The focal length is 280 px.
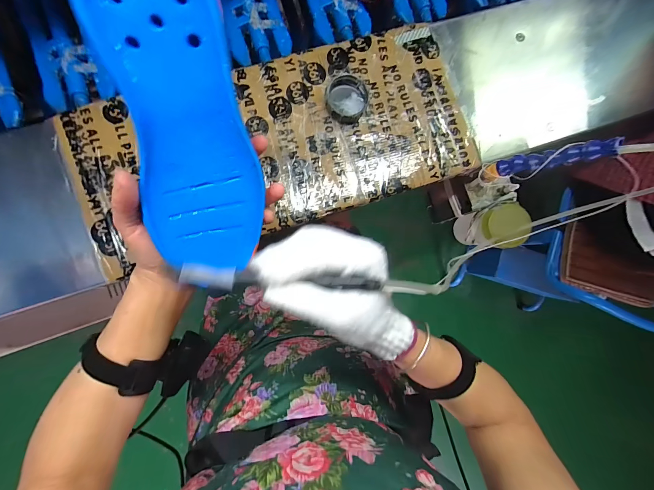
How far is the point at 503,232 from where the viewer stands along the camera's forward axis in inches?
18.19

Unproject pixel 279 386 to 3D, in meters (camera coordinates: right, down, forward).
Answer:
(-0.057, 0.170, 0.340)

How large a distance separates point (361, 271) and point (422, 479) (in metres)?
0.153

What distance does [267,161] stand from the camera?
411 mm

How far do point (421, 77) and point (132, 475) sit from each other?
0.765 m

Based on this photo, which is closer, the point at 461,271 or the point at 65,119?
the point at 65,119

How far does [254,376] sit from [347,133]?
0.364 meters

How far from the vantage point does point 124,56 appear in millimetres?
176

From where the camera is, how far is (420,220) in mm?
1089

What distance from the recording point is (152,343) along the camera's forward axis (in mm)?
279

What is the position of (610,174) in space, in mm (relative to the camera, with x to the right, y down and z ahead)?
(611, -153, 610)

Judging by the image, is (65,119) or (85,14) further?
(65,119)

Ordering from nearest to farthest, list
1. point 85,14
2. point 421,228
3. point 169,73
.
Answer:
1. point 85,14
2. point 169,73
3. point 421,228

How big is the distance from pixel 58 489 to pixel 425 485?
29.5cm

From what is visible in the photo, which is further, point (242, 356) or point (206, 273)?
point (242, 356)

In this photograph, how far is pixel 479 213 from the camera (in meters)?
0.502

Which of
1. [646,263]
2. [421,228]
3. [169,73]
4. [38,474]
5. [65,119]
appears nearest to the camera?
[169,73]

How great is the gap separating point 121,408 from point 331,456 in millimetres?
213

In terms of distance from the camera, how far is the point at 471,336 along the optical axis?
1.225 meters

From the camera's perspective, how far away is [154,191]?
0.716 feet

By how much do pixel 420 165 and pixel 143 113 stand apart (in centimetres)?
36.3

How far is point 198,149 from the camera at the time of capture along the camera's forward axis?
0.725ft

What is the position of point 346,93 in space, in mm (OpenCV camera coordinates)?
(29, -226, 422)
